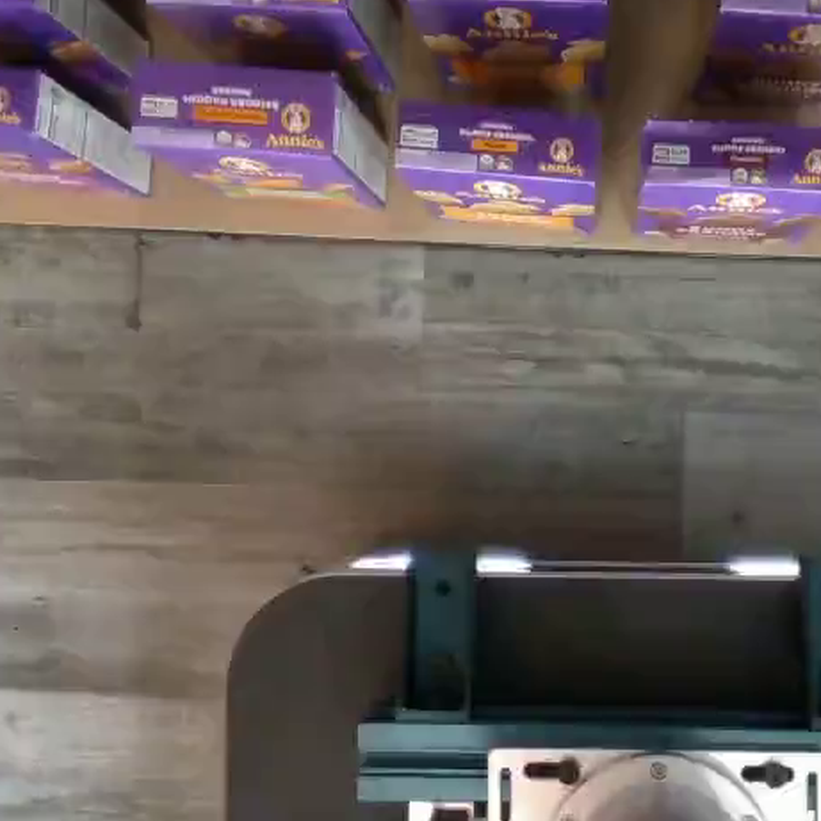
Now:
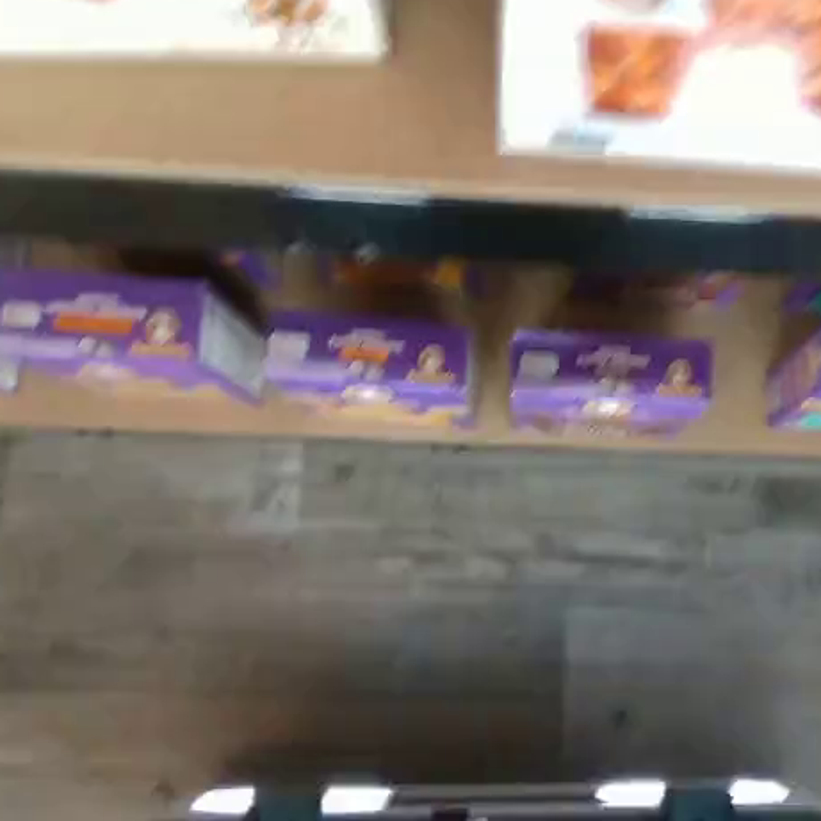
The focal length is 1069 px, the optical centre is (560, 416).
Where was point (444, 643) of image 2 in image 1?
[564, 445]
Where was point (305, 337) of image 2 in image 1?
[434, 130]
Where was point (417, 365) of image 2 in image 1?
[548, 158]
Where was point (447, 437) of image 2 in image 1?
[567, 242]
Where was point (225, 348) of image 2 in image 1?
[353, 145]
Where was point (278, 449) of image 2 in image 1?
[400, 256]
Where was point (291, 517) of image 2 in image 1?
[415, 322]
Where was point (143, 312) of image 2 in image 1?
[277, 104]
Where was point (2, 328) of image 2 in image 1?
[142, 118]
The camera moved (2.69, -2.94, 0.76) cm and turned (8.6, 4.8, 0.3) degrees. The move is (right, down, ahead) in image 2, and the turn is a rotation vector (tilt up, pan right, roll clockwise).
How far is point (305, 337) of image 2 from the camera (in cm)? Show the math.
Match in image 1: (434, 130)
Lens distortion: small
Corrected for the turn = (434, 130) rotated by (-8.6, -4.8, -0.3) degrees = (346, 295)
Parallax in y = 295 - 337 = -42 px
Pixels from centre = 295 - 416 = -121 px
Depth = (focal length * move down - pixels from centre * move ahead) / parallax = (1069 * (-2.94) - (-121) * 0.76) / (-42) = (-3142.86 - (-91.96)) / (-42) = -3050.9 / (-42) = 72.6 cm
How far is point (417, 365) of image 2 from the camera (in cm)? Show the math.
Match in image 1: (548, 158)
Lens distortion: small
Corrected for the turn = (548, 158) rotated by (-8.6, -4.8, -0.3) degrees = (458, 323)
Parallax in y = 323 - 365 = -42 px
Pixels from centre = 323 - 416 = -93 px
Depth = (focal length * move down - pixels from centre * move ahead) / parallax = (1069 * (-2.94) - (-93) * 0.76) / (-42) = (-3142.86 - (-70.68)) / (-42) = -3072.18 / (-42) = 73.1 cm
